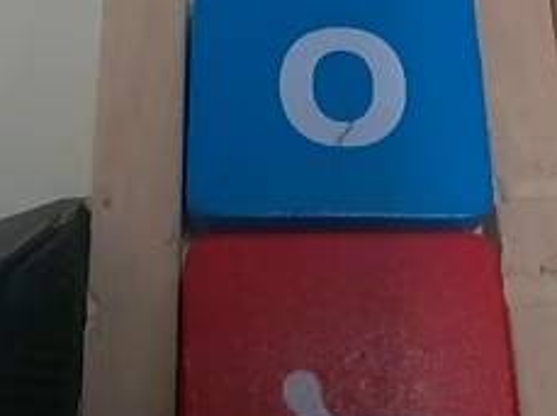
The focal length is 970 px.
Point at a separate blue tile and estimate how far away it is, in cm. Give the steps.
Location: (336, 86)
Edges: (191, 89), (483, 92)
Size in the image = sqrt((483 - 191)**2 + (92 - 89)**2) = 292 px
Physical size ~ 3.1 cm
Distance = focal length * physical size / size in the image = 970 * 3.1 / 292 = 10.3 cm
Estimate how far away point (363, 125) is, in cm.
10.0
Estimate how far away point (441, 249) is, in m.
0.095
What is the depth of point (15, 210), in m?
0.106
